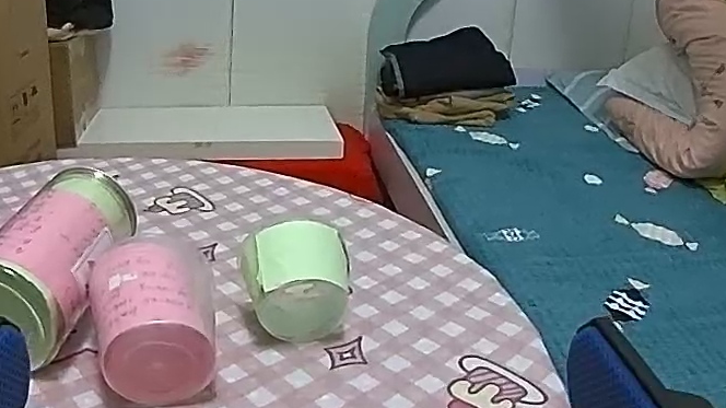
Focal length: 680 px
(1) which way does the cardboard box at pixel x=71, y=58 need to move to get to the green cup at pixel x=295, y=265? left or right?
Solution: right
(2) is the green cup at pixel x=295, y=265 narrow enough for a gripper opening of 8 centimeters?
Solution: yep
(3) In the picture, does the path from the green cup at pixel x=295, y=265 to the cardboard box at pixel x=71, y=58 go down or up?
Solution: up
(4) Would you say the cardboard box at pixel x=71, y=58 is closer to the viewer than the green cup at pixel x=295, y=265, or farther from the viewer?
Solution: farther
